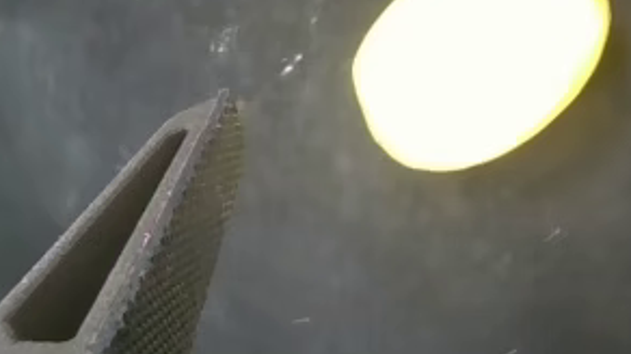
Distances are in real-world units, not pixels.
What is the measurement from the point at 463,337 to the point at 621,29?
131mm

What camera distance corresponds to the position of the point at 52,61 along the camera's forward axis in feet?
1.039

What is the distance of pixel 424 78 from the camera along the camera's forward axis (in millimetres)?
211

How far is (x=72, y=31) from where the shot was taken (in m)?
0.310

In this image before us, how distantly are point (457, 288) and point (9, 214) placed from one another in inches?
8.09

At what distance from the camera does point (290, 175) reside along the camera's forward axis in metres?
0.284

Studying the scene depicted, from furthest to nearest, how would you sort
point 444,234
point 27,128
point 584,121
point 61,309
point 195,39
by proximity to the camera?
1. point 27,128
2. point 195,39
3. point 444,234
4. point 584,121
5. point 61,309

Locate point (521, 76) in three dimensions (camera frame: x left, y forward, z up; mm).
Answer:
(-59, 194, 29)

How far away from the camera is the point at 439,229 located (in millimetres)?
264

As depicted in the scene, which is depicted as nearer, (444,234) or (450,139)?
(450,139)

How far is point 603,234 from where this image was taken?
0.239 m

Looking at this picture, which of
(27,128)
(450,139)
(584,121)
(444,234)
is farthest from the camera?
(27,128)

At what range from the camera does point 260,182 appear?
0.952 ft

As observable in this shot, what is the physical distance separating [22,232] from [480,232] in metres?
0.209

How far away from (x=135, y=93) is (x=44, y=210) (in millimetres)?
73

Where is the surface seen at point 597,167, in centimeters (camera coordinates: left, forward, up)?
(-9.9, 23.5, 0.3)

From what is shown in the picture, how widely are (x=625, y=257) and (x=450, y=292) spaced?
6.8 cm

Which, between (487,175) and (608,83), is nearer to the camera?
(608,83)

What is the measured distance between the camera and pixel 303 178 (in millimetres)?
282

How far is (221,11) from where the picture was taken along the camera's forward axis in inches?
11.06

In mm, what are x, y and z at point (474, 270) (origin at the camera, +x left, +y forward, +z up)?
(-61, 262, -36)

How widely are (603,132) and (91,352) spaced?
19.6cm
